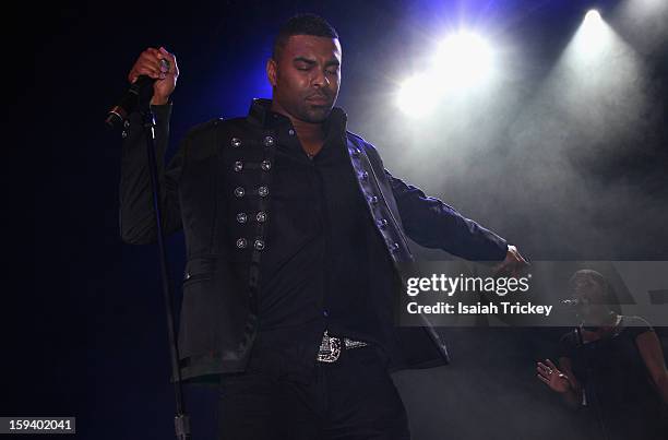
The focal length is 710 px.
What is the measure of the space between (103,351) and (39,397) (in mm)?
498

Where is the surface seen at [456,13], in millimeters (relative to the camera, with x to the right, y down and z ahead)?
(1006, -1690, 5840)

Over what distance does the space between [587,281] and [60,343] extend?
368 centimetres

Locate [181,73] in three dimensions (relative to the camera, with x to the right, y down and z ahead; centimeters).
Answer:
(-113, -109, 529)

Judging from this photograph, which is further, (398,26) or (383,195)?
(398,26)

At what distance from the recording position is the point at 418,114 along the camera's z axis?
592 centimetres

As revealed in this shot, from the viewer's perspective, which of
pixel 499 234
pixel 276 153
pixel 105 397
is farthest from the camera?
pixel 499 234

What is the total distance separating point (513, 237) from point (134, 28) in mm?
3380

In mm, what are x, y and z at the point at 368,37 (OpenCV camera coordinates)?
(278, -1471, 5754)

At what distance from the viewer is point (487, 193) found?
5871 mm

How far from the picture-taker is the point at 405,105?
589cm

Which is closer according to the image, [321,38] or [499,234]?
[321,38]

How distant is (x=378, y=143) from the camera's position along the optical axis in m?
5.88

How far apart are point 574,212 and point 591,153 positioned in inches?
19.5

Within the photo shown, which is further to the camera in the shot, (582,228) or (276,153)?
(582,228)

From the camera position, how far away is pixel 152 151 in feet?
6.61

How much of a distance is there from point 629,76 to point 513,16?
105cm

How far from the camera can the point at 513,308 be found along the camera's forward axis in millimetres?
5477

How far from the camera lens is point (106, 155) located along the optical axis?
5070mm

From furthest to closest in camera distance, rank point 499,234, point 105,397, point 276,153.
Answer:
point 499,234 → point 105,397 → point 276,153

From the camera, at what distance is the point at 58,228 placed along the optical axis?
4938 mm

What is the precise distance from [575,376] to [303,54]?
11.0ft

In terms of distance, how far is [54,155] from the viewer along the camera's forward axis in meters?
4.98
